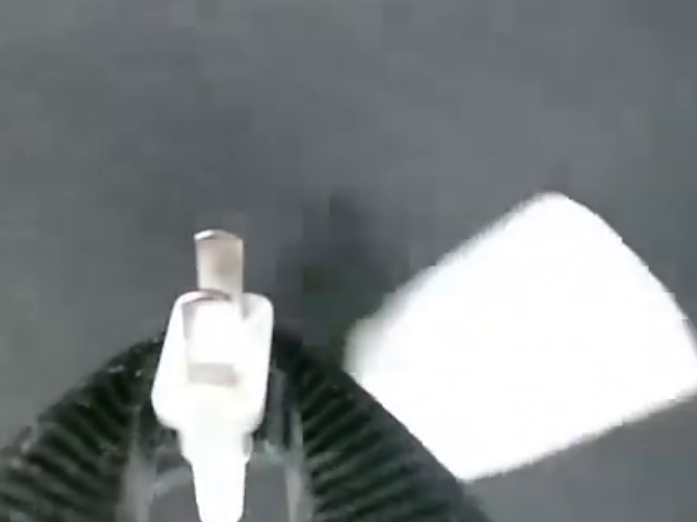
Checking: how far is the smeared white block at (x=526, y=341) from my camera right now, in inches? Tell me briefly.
The smeared white block at (x=526, y=341) is at a depth of 5.7 in.
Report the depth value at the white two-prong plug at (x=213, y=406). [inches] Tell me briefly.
The white two-prong plug at (x=213, y=406) lies at roughly 4.5 in from the camera.
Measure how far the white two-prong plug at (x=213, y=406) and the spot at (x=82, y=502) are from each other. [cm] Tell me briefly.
The distance from the white two-prong plug at (x=213, y=406) to the spot at (x=82, y=502) is 2.8 cm.
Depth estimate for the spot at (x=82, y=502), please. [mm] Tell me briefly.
The estimated depth of the spot at (x=82, y=502) from the camera is 89 mm.
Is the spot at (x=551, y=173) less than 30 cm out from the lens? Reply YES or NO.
YES
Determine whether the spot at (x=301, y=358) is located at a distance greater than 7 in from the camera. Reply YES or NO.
NO
